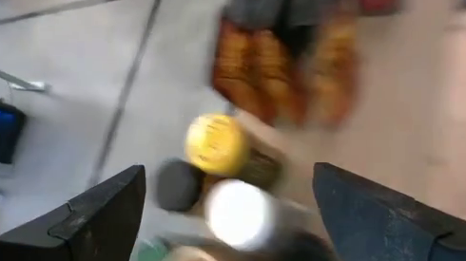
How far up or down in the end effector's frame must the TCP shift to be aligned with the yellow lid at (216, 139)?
41 mm down

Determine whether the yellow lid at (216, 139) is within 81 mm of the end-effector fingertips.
No

